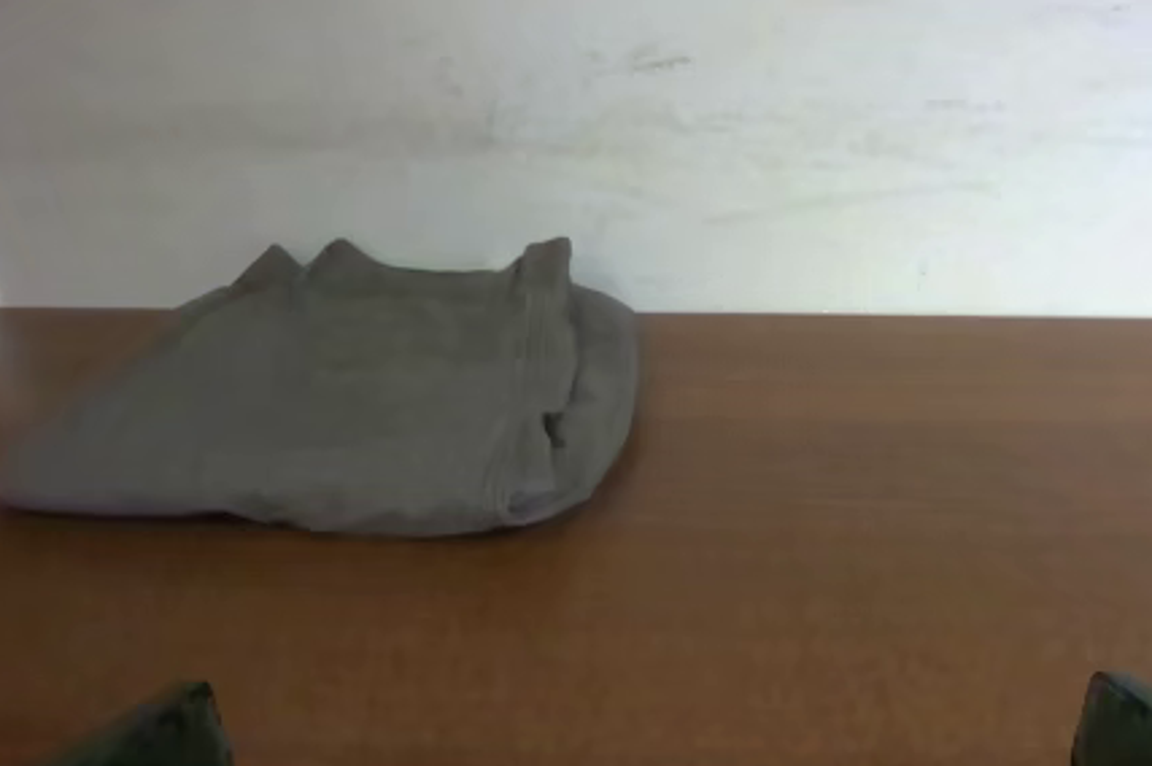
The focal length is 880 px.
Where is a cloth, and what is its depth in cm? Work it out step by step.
Position in the image: (365, 397)
Edges: (82, 396), (635, 383)
Span in pixels = sqrt((635 - 82)**2 + (396 - 383)**2) = 553 px
Real span ~ 30.6 cm
Distance from the camera = focal length * real span / span in pixels = 880 * 30.6 / 553 = 48.7 cm
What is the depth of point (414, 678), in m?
0.328
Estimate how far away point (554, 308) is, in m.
0.526
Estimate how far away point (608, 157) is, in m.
0.580
